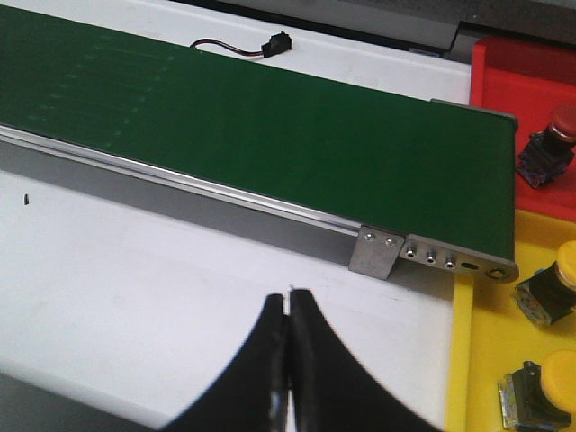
A puck slides from the yellow tray @ column 495, row 337 horizontally toward the right border of the image. Will it go over the image's central vertical line? Answer: no
Which direction in the picture, left or right, would the red-capped button @ column 564, row 112 travel if it were pushed directly toward the gripper? Answer: left
